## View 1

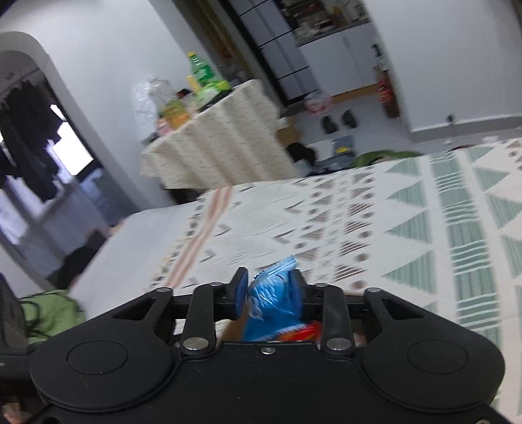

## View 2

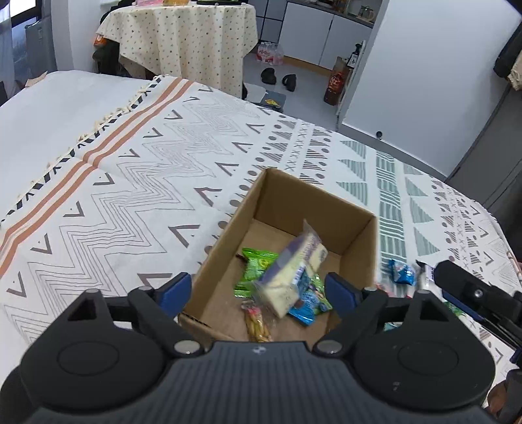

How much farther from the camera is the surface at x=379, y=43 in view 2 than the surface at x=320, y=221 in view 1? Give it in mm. 507 mm.
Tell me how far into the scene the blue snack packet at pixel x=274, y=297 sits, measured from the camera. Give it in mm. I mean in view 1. 122 mm.
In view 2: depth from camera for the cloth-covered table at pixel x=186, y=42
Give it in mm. 596 mm.
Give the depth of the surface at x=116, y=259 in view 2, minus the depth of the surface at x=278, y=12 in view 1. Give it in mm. -1920 mm.
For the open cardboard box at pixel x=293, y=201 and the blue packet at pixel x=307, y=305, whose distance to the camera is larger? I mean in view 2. The open cardboard box.
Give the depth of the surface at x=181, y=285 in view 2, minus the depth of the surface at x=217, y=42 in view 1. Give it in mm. -2492 mm.
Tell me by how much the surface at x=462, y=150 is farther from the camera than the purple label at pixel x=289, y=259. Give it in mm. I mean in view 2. 904 mm.
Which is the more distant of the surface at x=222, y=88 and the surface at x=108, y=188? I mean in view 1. The surface at x=108, y=188.
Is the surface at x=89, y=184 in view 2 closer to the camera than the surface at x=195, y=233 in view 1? Yes.
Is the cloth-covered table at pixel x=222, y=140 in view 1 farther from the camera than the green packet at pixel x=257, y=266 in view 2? Yes.
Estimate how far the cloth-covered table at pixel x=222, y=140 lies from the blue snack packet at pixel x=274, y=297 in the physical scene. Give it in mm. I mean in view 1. 743 mm.
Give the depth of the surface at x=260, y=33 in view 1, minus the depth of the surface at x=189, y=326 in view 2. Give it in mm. 2320 mm.
